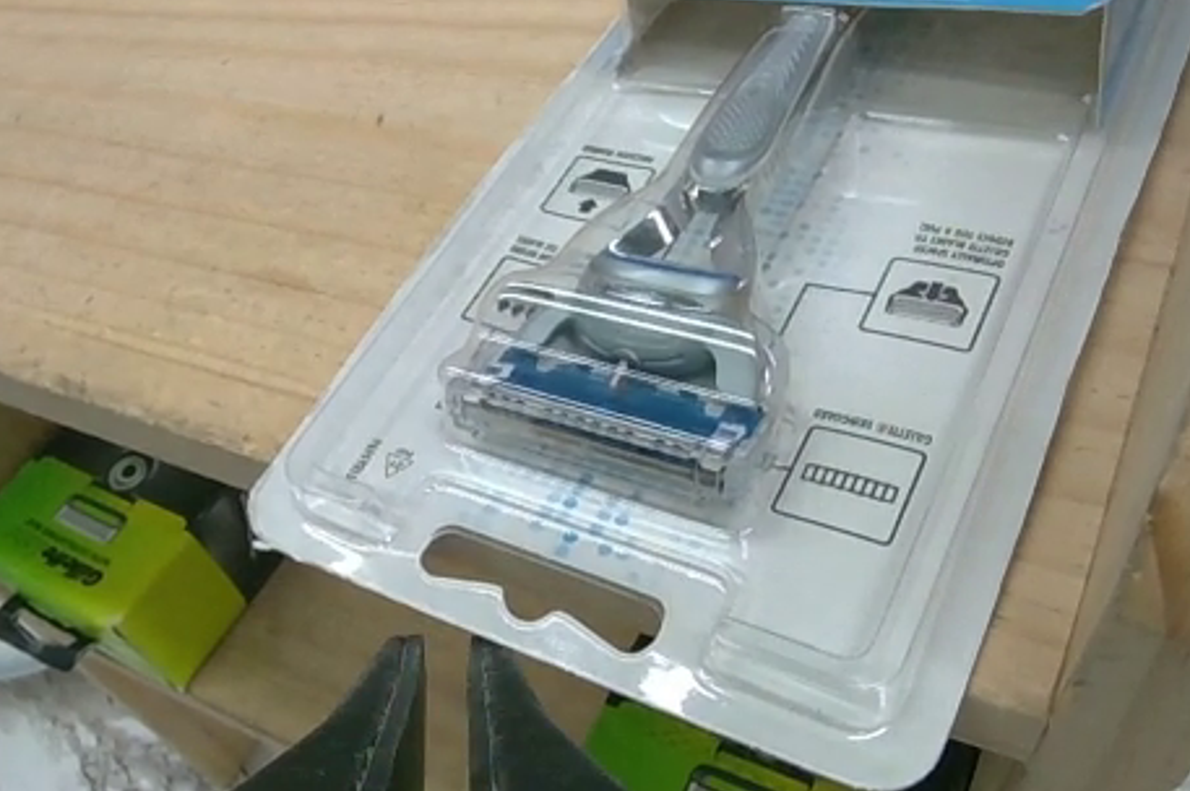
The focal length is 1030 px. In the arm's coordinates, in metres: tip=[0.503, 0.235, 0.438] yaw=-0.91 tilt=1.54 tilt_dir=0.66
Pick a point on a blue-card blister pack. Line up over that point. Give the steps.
Blue-card blister pack: pixel (727, 362)
Going straight down, the gripper lands at: (447, 661)
Offset right in the image ≈ 0.044 m
Offset up in the image ≈ 0.028 m
Image right, in the arm's axes = (cos(yaw), sin(yaw)) = (cos(-0.91), sin(-0.91)) = (0.614, -0.790)
Image up, in the arm's axes = (-sin(yaw), cos(yaw)) = (0.790, 0.614)
Move = offset right · image right + offset up · image up = 0.044 · (0.614, -0.790) + 0.028 · (0.790, 0.614) = (0.049, -0.018) m
Goal = tip + move = (0.503, 0.235) + (0.049, -0.018) = (0.552, 0.217) m
Length of the move = √(0.049² + (-0.018)²) = 0.052 m
Lined up before moving (within 0.02 m)? 0.052 ≥ 0.02, so no
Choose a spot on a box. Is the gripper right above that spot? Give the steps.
Box: pixel (121, 552)
Going straight down, the gripper lands at: (447, 661)
Offset right in the image ≈ -0.164 m
Offset up in the image ≈ 0.153 m
Image right, in the arm's axes = (cos(yaw), sin(yaw)) = (cos(-0.91), sin(-0.91)) = (0.614, -0.790)
Image up, in the arm's axes = (-sin(yaw), cos(yaw)) = (0.790, 0.614)
Move = offset right · image right + offset up · image up = -0.164 · (0.614, -0.790) + 0.153 · (0.790, 0.614) = (0.020, 0.224) m
Goal = tip + move = (0.503, 0.235) + (0.020, 0.224) = (0.523, 0.459) m
Length of the move = √(0.020² + 0.224²) = 0.225 m
Lined up (within 0.02 m)? 0.225 ≥ 0.02, so no
